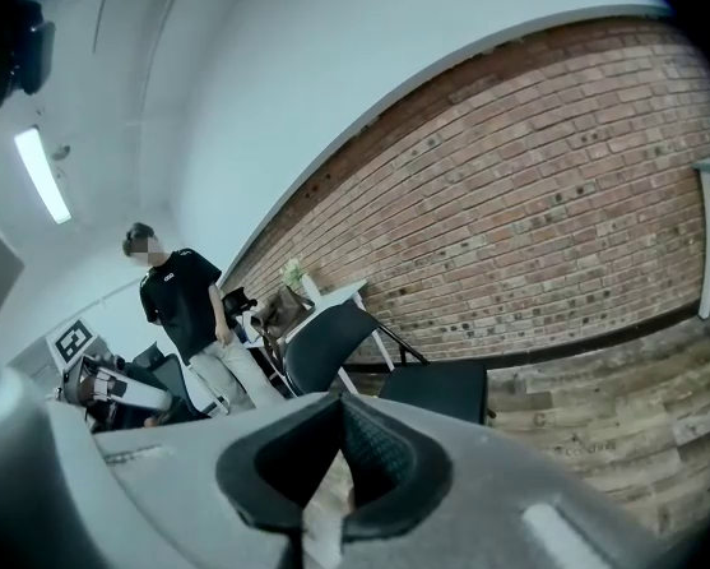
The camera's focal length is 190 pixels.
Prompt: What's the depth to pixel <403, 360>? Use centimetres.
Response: ~79.2 centimetres.

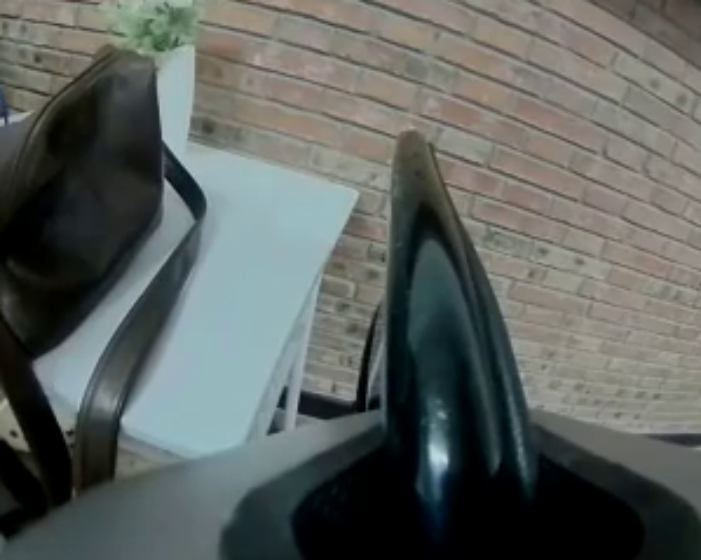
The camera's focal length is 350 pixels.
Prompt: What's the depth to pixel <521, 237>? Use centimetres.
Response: ~72.9 centimetres.

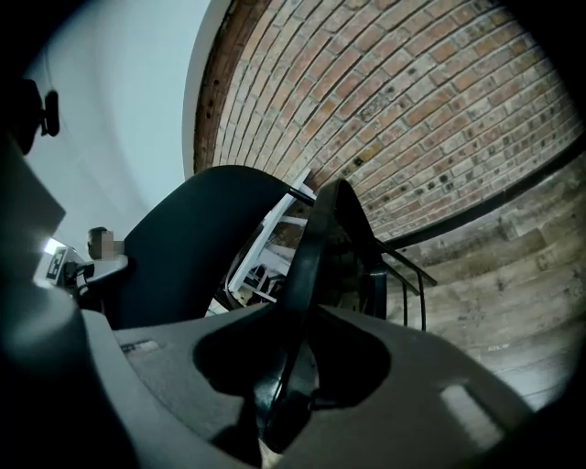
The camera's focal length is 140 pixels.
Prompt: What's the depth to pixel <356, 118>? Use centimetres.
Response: ~39.8 centimetres.

